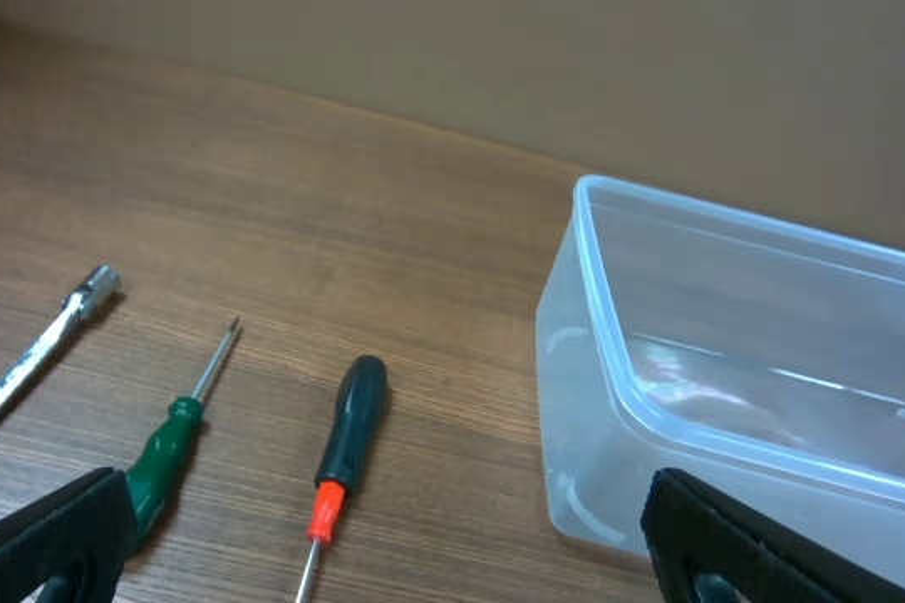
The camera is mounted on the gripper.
Report fingertip-to-black-handled screwdriver at 364,386 range. Use cm.
approx. 17.5cm
With 19cm more along my pointing direction, would I still be short of the green-handled screwdriver at 155,469? Answer yes or no.
no
Please report the left/right offset of the green-handled screwdriver at 155,469 from the gripper. Use cm.
9.6cm left
